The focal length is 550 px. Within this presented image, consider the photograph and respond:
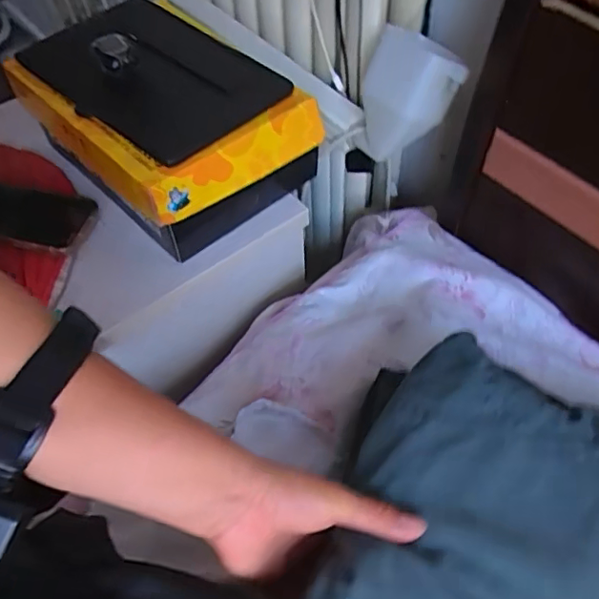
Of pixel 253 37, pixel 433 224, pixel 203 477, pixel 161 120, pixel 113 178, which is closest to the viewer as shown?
pixel 203 477

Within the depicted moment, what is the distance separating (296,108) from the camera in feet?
1.922

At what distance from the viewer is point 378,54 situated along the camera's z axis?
62.8cm

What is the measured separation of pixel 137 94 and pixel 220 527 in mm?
470

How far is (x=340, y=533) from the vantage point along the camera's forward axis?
1.115 ft

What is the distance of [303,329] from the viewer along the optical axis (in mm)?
592

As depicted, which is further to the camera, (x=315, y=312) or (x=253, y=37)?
(x=253, y=37)

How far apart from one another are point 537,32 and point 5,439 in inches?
20.87

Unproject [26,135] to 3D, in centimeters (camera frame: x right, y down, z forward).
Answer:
(-32.9, -19.6, 71.7)

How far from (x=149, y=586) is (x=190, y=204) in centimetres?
33.8

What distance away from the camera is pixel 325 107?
69.0cm

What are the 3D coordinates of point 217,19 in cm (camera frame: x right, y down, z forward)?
(-11.0, -38.8, 81.8)

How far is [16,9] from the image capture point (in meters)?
1.622

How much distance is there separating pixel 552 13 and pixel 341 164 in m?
0.309

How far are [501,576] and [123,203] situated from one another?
1.781 feet

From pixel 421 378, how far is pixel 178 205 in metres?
0.285

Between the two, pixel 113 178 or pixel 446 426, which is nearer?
pixel 446 426

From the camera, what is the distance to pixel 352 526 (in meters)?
0.334

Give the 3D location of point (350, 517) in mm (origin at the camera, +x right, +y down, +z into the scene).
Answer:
(32, 136, 334)

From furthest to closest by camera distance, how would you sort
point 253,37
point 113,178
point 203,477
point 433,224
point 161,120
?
point 253,37 > point 433,224 > point 161,120 > point 113,178 > point 203,477

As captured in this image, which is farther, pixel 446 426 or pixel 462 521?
pixel 446 426

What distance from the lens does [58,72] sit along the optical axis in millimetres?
647

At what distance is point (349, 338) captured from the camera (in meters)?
0.568
